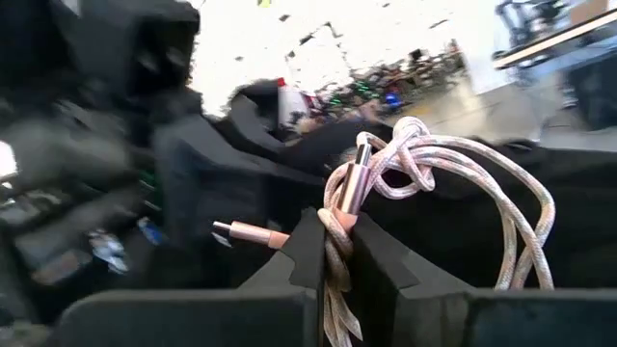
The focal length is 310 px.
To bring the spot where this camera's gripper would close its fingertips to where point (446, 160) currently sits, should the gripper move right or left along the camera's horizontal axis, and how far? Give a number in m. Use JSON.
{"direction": "right", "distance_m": 0.043}

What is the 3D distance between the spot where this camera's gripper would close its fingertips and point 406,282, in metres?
0.049

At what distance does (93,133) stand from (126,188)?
0.027 meters

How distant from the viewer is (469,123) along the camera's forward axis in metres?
3.406

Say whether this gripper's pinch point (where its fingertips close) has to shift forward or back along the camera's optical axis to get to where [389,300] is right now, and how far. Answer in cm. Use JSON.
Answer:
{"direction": "back", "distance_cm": 4.3}

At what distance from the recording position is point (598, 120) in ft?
6.981

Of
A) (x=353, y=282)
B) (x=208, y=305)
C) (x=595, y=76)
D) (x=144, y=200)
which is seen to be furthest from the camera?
(x=595, y=76)

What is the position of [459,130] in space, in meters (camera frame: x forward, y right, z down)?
(3.381, 1.655, -0.467)

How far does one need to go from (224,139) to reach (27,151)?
0.254ft

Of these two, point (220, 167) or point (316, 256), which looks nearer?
point (316, 256)

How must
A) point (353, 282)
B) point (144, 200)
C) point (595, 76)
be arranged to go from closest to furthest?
point (353, 282) → point (144, 200) → point (595, 76)

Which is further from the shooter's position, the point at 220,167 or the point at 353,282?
the point at 220,167

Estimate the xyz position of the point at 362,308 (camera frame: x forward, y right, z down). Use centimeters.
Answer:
(8.8, 1.6, 3.8)

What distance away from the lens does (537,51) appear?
2.275 m

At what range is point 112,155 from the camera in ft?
0.440

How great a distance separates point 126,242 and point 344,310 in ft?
0.329

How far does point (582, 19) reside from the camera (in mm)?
2132

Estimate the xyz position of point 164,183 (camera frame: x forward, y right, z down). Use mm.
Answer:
(141, -65, 5)

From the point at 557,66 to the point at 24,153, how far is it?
9.967ft

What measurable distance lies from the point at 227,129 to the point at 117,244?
0.239ft

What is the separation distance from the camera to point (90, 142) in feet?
0.430

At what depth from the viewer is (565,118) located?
2459 mm

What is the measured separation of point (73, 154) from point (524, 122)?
11.190 feet

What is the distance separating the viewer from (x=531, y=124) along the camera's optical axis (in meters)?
2.690

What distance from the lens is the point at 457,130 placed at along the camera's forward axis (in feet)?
11.194

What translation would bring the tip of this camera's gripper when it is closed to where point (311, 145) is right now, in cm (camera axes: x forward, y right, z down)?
(5.0, -0.8, -3.3)
